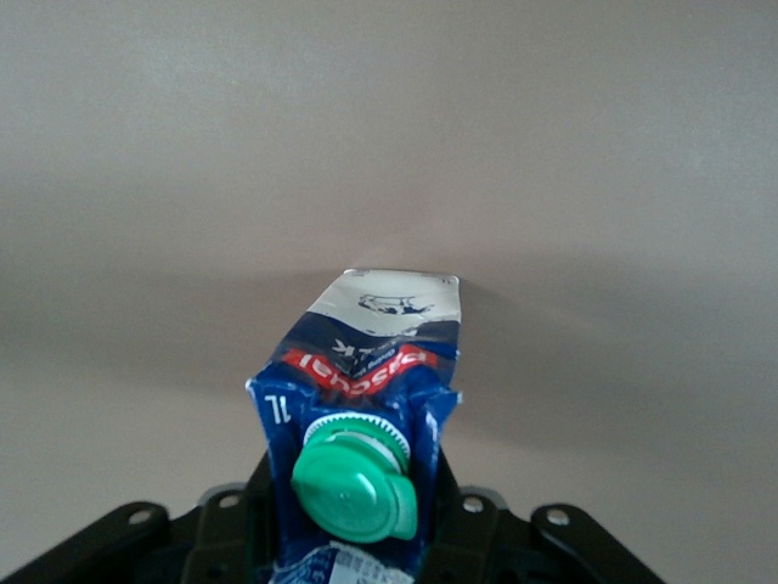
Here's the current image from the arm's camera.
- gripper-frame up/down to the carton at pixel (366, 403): 30 millimetres up.
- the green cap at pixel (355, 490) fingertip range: 41 millimetres.
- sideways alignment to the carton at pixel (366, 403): 3 millimetres right.
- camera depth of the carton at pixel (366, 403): 138 millimetres.
